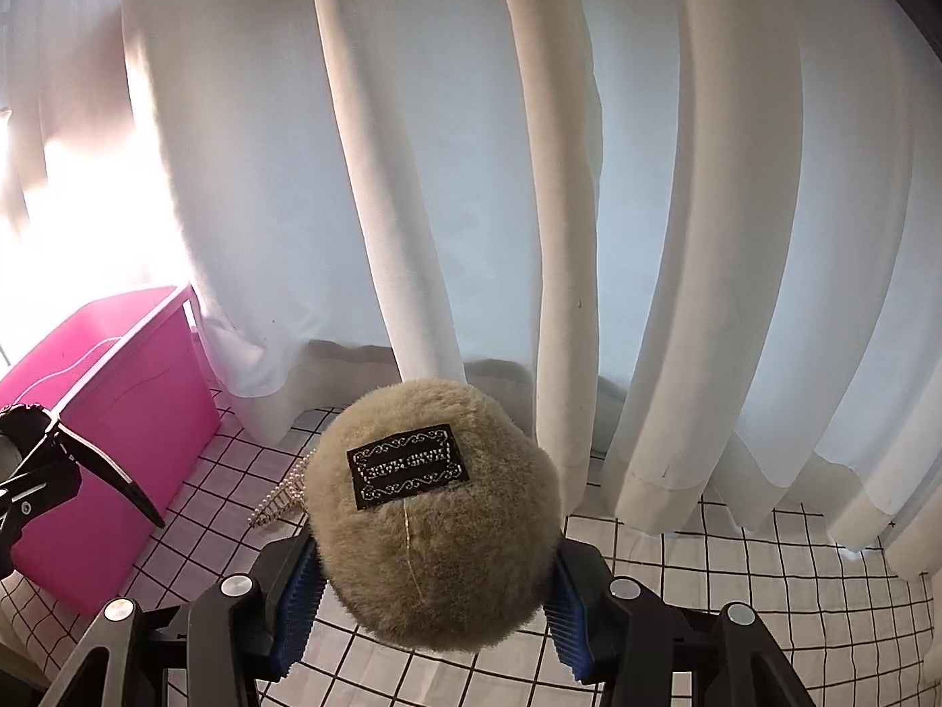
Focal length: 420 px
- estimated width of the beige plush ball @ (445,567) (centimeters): 5.8
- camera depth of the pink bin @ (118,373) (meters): 0.292
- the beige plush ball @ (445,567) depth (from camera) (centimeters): 8.1
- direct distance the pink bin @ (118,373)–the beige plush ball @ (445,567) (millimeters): 356
